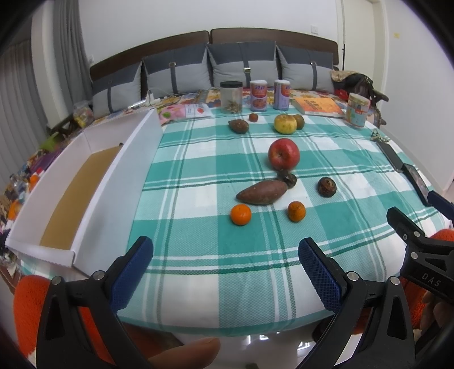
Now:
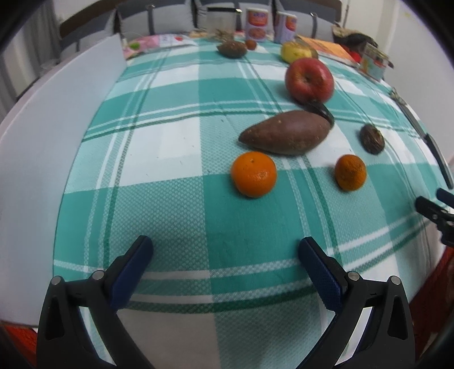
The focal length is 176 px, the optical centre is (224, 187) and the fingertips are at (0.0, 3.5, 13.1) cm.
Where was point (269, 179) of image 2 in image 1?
[246, 216]
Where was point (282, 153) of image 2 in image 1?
[258, 204]
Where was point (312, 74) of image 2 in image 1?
[283, 151]
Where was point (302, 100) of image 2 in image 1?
[277, 168]
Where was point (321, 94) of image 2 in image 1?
[287, 164]
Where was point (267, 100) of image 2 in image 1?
[256, 171]
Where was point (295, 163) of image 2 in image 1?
[265, 209]
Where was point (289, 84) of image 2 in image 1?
[270, 159]
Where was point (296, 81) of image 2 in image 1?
[273, 157]
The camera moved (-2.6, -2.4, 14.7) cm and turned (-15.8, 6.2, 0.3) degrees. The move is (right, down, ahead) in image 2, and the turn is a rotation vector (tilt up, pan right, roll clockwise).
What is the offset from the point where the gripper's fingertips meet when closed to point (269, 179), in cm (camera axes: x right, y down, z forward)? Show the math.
In image 1: (246, 216)
Lens distortion: small
Without the rotation = (246, 216) rotated by (15.8, -6.2, -0.3) degrees = (227, 167)
Parallax in x = 227 - 269 = -42 px
Pixels from centre = 227 - 224 = 3 px
Depth = (focal length * move right - pixels from centre * move ahead) / parallax = (176 * (-2.6) - 3 * 14.7) / (-42) = (-457.6 - 44.1) / (-42) = -501.7 / (-42) = 11.9 cm
Right of the camera = (x - centre x) * depth / focal length = (269 - 224) * 11.9 / 176 = 3.0 cm
Down from the camera = (y - centre y) * depth / focal length = (179 - 187) * 11.9 / 176 = -0.5 cm
From the fingertips = (right, down, depth) - fingertips = (3.0, -0.5, 11.9) - (0.0, 3.5, 13.1) = (3.0, -4.0, -1.2) cm
Between the fingers? no
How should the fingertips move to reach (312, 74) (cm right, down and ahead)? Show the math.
In image 1: (283, 151)
Lens distortion: too large to triangulate
Estimated depth ~ 15.6 cm
Right of the camera ~ 10.3 cm
Down from the camera ~ -13.4 cm
From the fingertips = (right, down, depth) - fingertips = (10.3, -13.4, 15.6) - (0.0, 3.5, 13.1) = (10.3, -16.9, 2.5) cm
Between the fingers? no
